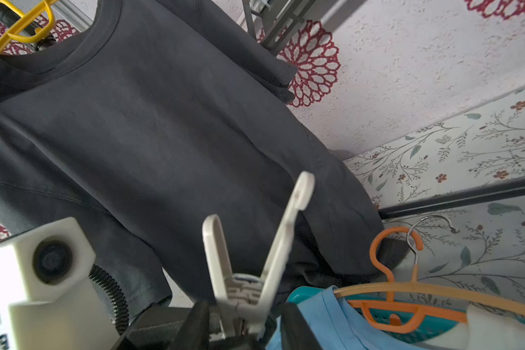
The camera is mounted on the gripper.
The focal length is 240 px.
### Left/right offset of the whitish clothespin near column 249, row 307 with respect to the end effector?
Right by 0.1 cm

